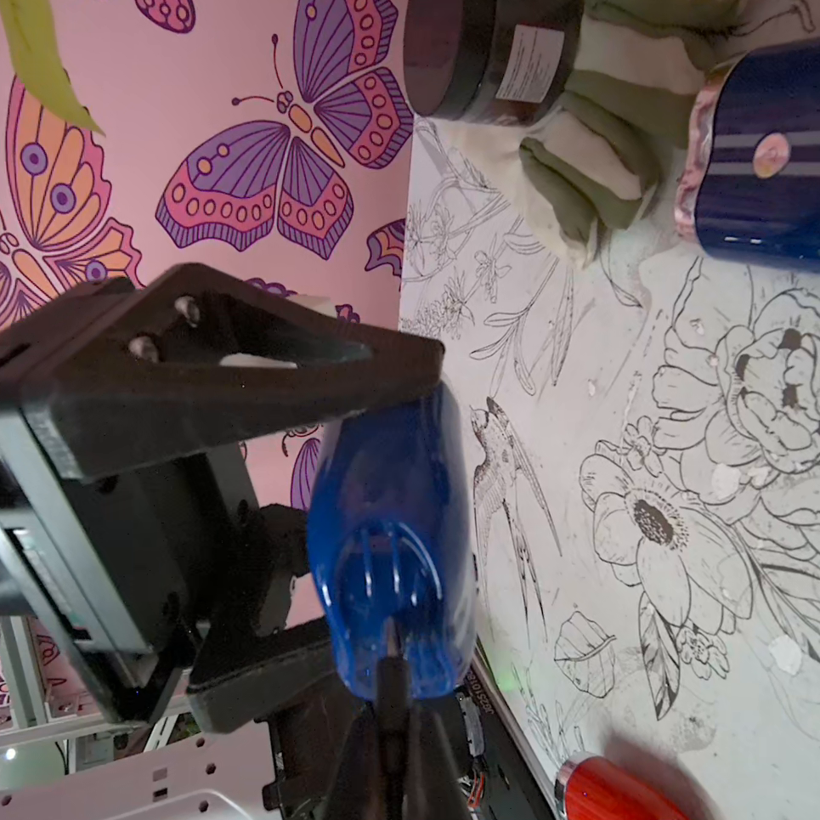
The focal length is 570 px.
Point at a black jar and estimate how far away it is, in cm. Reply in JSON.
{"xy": [493, 8], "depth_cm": 24.2}
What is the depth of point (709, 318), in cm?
21.5
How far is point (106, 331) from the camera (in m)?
0.12
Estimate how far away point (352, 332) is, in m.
0.14
